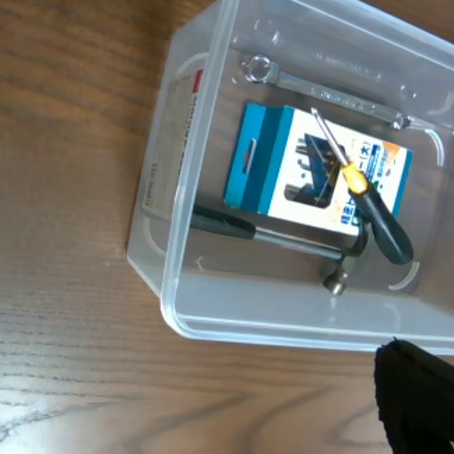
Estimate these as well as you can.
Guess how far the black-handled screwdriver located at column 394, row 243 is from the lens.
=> The range from the camera to the black-handled screwdriver located at column 394, row 243 is 34.3 centimetres.
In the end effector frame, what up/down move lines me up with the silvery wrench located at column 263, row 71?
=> To bring the jaws onto the silvery wrench vertically in the wrist view, the gripper should travel 1.3 centimetres up.
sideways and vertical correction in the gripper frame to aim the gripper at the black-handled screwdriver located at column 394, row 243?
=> The sideways and vertical offset from the gripper's axis to the black-handled screwdriver located at column 394, row 243 is 17.8 centimetres right and 10.6 centimetres down.
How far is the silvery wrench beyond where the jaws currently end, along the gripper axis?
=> The fingertips would draw even with the silvery wrench after a forward move of 26.8 centimetres.
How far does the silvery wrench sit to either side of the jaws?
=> Relative to the jaws, the side-to-side position of the silvery wrench is 7.5 centimetres right.
